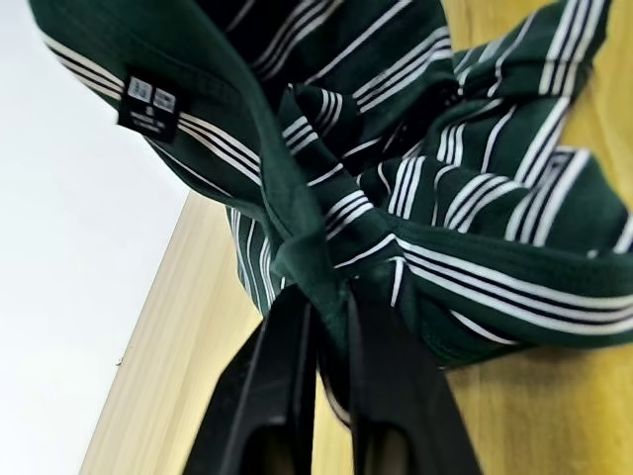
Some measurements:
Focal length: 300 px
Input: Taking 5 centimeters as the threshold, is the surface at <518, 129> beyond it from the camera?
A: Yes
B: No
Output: A
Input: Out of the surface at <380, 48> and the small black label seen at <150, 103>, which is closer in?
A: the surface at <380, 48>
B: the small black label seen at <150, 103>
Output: B
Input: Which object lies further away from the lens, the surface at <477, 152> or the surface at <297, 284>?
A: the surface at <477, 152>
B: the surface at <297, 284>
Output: A
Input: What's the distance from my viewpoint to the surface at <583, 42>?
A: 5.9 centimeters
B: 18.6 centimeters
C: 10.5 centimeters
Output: C
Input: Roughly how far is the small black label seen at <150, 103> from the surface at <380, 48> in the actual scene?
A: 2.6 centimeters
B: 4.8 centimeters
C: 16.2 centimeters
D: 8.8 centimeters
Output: D
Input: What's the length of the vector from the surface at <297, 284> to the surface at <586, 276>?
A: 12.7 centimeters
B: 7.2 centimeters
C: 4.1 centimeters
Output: B
